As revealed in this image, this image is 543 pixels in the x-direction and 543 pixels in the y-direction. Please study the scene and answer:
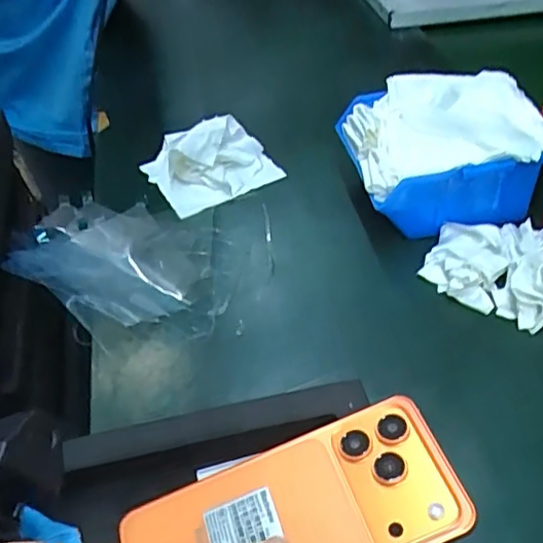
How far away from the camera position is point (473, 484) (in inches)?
12.96

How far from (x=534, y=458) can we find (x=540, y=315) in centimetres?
9.9

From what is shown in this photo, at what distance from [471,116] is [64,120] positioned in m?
0.52

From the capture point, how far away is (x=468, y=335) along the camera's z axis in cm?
40.5

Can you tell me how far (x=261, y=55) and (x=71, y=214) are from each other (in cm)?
34.2

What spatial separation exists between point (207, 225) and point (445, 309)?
7.49 inches

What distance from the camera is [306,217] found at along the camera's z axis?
1.649 ft

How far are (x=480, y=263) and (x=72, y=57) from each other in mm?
528

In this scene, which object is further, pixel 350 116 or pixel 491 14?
pixel 491 14

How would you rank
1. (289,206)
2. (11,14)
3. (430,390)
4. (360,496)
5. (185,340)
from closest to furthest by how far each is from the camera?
(360,496)
(430,390)
(185,340)
(289,206)
(11,14)

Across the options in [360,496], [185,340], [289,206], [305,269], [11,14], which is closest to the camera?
[360,496]

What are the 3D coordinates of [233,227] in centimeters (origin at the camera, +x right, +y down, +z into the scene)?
(-3.0, -3.4, 48.1)

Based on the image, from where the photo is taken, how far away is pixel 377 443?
30.3 centimetres

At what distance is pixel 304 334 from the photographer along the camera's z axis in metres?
0.41

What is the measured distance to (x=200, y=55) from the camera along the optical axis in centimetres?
69.1

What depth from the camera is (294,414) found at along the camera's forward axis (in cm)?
33.8

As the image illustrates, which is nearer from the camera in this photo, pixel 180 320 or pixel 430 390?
pixel 430 390

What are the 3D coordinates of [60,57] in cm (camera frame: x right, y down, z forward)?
(-23.8, -24.1, 69.6)

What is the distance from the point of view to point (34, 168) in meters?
0.81

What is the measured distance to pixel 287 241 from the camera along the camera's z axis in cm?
48.2

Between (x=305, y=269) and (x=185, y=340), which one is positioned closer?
(x=185, y=340)

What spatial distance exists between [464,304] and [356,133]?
0.16 metres

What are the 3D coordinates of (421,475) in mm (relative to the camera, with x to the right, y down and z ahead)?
(71, 97, 287)
